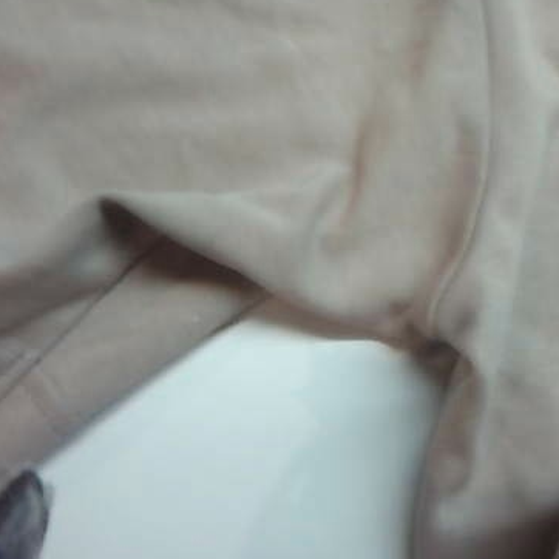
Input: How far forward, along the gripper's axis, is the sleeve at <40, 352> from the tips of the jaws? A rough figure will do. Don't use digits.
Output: seven centimetres
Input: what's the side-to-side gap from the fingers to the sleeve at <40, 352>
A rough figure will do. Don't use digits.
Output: left by seven centimetres
